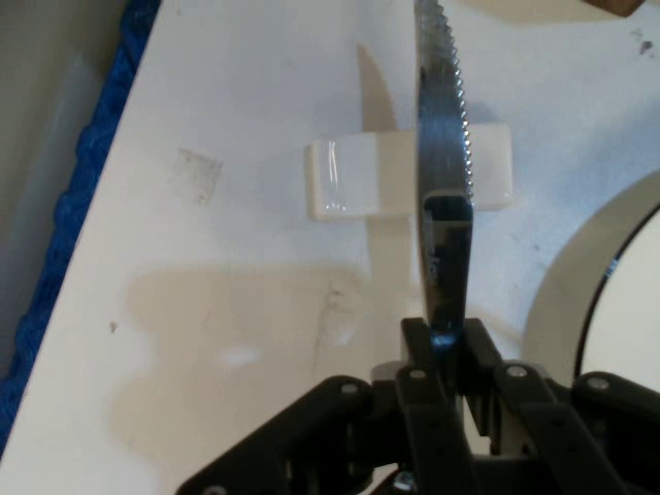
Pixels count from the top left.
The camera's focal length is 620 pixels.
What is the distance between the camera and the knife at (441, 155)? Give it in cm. 16.1 centimetres
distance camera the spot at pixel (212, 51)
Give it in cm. 25.8 centimetres
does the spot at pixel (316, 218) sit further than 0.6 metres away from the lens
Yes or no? no
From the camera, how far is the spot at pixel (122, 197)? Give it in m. 0.258 metres
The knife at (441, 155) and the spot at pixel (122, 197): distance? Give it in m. 0.150 metres
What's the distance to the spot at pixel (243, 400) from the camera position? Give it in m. 0.249 metres
